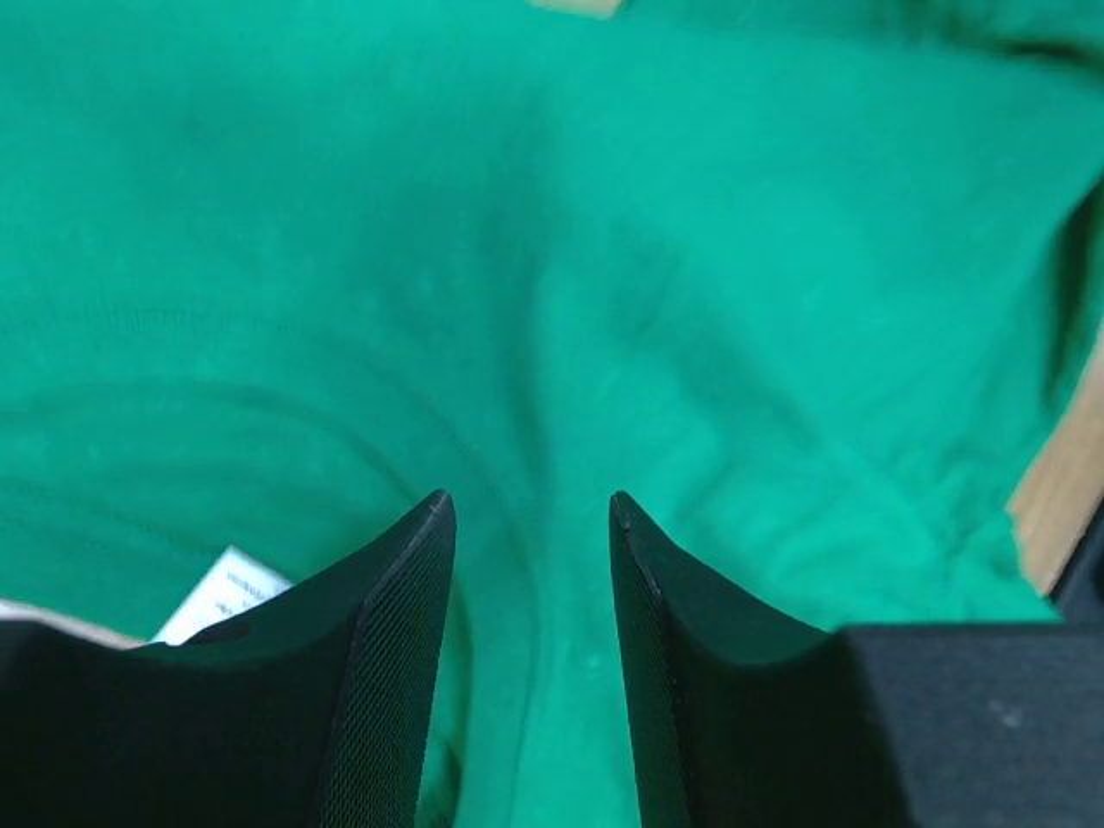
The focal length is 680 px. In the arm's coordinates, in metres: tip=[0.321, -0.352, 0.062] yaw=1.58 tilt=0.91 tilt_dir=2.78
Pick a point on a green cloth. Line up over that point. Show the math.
Green cloth: pixel (752, 266)
Where the gripper would land: (471, 484)
Error right in the image: about 0.096 m
Error up in the image: about 0.065 m
Image right, in the arm's axes = (cos(yaw), sin(yaw)) = (cos(1.58), sin(1.58)) = (-0.009, 1.000)
Image up, in the arm's axes = (-sin(yaw), cos(yaw)) = (-1.000, -0.009)
Move = error right * image right + error up * image up = 0.096 * (-0.009, 1.000) + 0.065 * (-1.000, -0.009) = (-0.066, 0.095) m
Goal = tip + move = (0.321, -0.352) + (-0.066, 0.095) = (0.255, -0.257) m
Length of the move = sqrt((-0.066)^2 + 0.095^2) = 0.116 m
Already lined up (within 0.02 m)? 0.116 >= 0.02, so no
